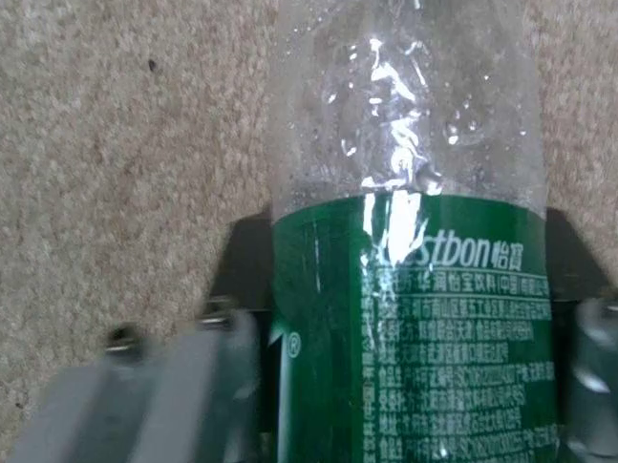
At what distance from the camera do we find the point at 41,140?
16.2 centimetres

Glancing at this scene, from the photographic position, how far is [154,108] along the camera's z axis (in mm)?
156

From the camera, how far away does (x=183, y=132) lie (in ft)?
0.501

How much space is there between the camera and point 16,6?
171 mm

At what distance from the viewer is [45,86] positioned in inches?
6.50

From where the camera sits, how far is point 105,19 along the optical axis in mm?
162

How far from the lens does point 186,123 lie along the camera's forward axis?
0.152m

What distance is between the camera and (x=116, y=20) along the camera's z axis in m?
0.161

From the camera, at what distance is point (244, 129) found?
0.483 ft
